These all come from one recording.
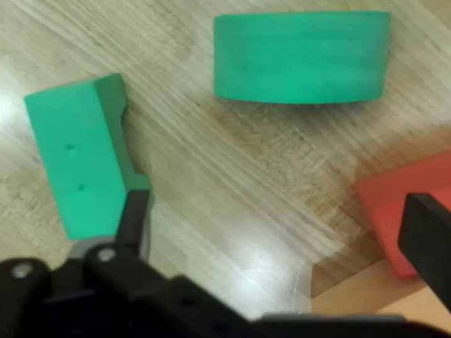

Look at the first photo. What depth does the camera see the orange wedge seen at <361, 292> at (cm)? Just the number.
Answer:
23.8
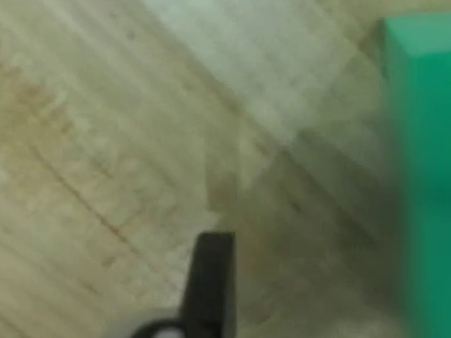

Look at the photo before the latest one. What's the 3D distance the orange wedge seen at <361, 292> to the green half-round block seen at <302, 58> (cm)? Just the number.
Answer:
12.3
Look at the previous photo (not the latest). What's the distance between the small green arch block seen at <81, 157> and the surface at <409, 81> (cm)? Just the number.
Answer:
16.0
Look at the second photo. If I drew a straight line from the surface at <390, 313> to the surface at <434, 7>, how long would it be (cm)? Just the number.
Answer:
7.3
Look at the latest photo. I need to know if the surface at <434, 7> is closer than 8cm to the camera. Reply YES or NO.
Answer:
NO
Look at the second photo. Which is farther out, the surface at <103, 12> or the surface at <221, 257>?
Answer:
surface at <103, 12>
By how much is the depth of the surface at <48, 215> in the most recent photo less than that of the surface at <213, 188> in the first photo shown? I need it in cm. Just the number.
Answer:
6.7
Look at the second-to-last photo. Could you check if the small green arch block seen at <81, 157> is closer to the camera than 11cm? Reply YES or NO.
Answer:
NO
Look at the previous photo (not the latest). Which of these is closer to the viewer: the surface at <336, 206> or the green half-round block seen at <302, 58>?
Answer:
green half-round block seen at <302, 58>
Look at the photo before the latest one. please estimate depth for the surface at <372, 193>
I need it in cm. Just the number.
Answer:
21.8
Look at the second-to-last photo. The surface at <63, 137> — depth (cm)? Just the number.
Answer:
21.1
